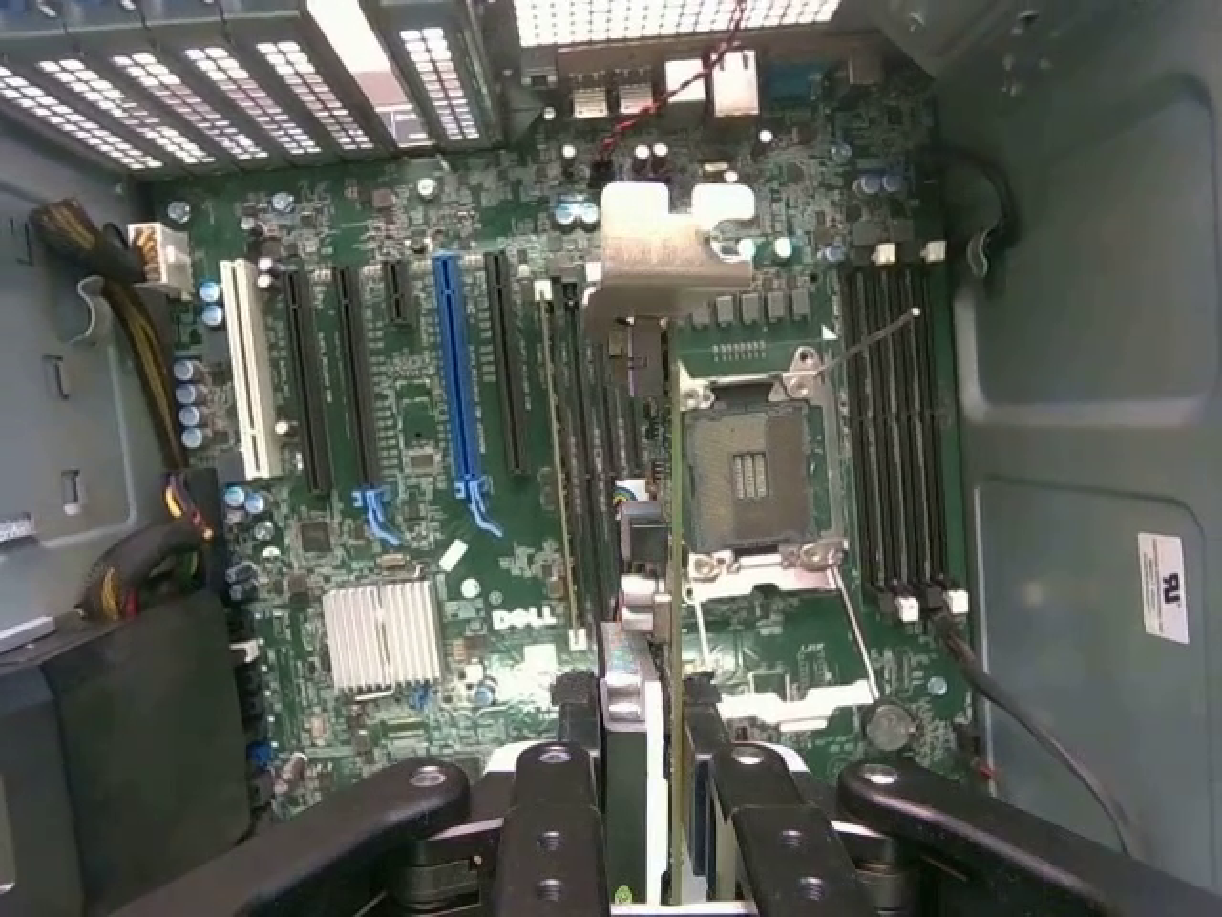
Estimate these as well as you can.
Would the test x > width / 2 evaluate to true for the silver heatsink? no
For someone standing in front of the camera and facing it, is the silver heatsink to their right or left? right
